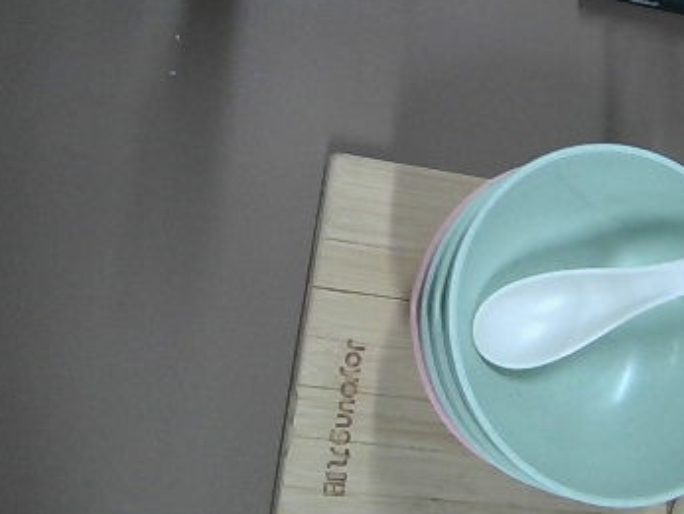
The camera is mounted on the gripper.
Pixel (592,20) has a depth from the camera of 46.1 centimeters.
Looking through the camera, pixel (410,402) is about 42.6 centimeters away.
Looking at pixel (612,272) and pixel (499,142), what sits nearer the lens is pixel (612,272).
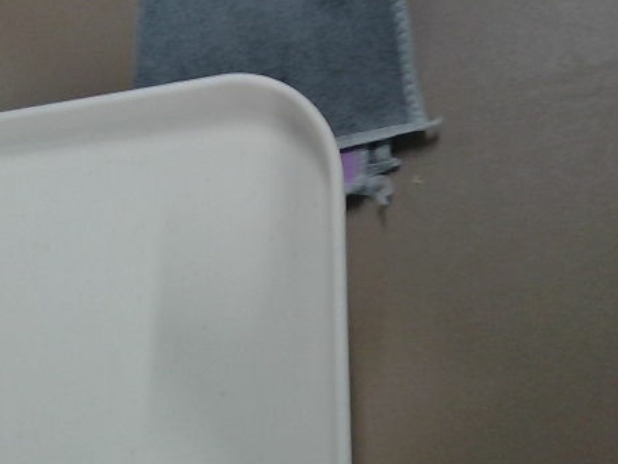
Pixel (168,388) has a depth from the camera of 21.2 centimeters.
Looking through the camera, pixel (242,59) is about 27.2 centimeters away.
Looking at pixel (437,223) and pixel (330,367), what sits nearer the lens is pixel (330,367).
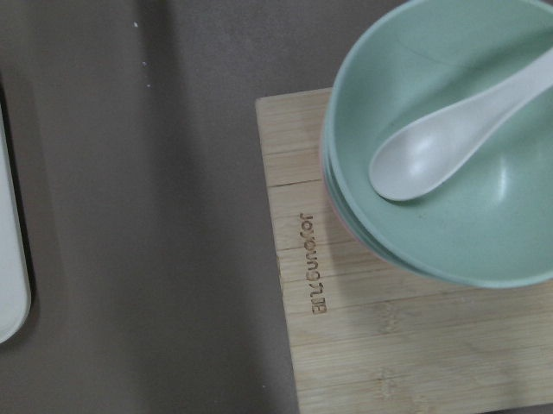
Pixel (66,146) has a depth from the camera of 29.5 centimeters.
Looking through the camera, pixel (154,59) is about 29.6 centimeters away.
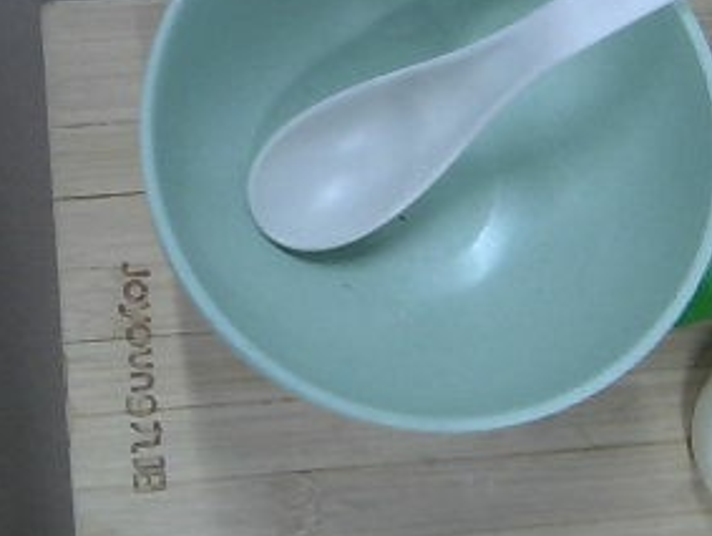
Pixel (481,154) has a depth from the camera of 31.8 centimeters.
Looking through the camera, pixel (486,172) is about 31.9 centimeters away.
